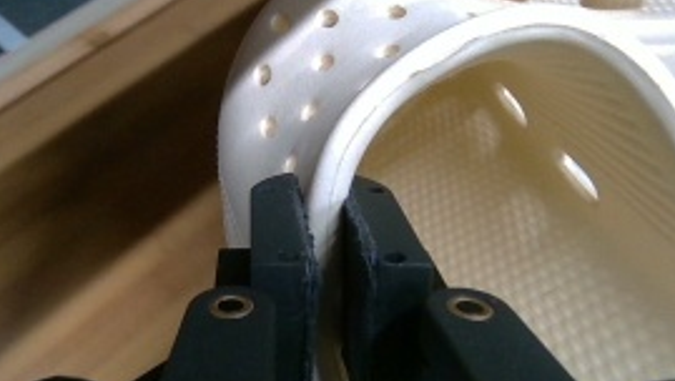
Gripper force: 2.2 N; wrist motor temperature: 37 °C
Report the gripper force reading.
2.2 N
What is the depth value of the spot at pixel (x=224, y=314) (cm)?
~6.7 centimetres.
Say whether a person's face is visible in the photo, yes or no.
No, there is no face in view.
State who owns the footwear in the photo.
The photo can't show who owns it.
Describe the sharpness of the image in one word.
Soft
